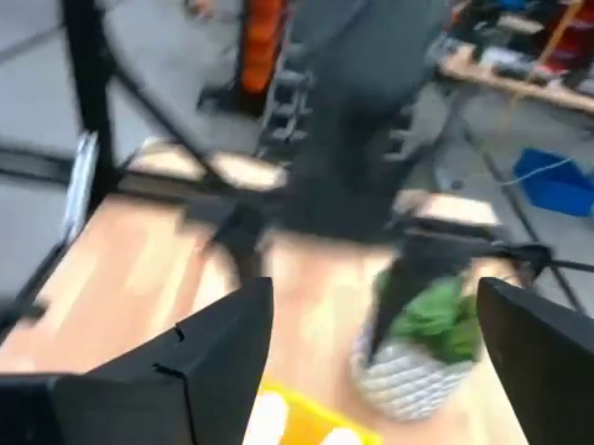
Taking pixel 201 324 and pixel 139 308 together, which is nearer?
pixel 201 324

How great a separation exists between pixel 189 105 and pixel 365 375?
2.574 metres

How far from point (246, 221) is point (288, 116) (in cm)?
214.5

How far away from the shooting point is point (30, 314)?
0.484 m

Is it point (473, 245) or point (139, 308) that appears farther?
point (473, 245)

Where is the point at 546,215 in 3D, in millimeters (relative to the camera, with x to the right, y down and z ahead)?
(1700, -47, 2566)

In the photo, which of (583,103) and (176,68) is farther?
(176,68)

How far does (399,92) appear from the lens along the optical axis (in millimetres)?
179

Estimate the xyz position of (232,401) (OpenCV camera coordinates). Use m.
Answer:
(-0.012, 0.035, 0.078)

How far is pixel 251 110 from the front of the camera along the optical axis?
273.2 centimetres

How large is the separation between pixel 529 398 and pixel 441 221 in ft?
2.327

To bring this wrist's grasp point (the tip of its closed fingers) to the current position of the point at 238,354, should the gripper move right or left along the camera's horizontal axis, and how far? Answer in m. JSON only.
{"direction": "left", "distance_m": 0.032}

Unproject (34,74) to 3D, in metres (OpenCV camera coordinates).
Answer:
(-1.675, -0.948, 2.715)

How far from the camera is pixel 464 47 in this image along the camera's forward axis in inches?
94.22

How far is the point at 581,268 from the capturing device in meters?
2.162

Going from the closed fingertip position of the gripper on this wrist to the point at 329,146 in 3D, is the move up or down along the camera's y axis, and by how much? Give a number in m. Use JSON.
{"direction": "up", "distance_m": 0.063}

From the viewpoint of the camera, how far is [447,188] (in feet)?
8.463

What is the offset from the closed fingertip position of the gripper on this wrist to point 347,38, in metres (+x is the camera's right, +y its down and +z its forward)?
(0.002, -0.101, 0.069)

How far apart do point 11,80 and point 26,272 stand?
2.657 m

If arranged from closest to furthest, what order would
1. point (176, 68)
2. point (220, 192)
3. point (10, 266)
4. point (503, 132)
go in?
point (10, 266) → point (220, 192) → point (176, 68) → point (503, 132)

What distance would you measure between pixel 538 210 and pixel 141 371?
3045 mm

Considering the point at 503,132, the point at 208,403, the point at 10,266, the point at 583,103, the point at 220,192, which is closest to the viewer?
the point at 208,403

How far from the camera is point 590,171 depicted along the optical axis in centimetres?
281.1

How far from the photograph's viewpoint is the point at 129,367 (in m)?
0.062

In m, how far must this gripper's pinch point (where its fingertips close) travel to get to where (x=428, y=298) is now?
0.325

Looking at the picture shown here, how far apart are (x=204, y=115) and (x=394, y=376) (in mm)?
2492

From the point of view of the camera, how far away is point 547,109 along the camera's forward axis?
436.1 centimetres
